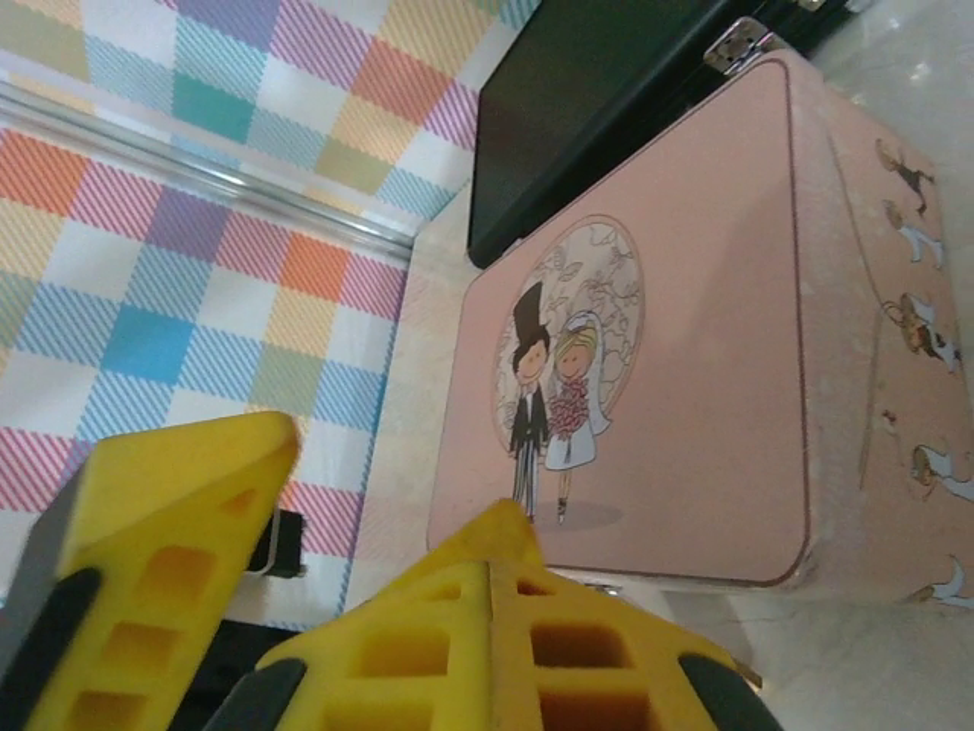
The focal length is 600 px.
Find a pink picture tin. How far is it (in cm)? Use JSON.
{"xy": [708, 373], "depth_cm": 19.1}
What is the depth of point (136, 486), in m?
0.094
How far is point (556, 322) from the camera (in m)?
0.284
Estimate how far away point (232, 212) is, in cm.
83.7
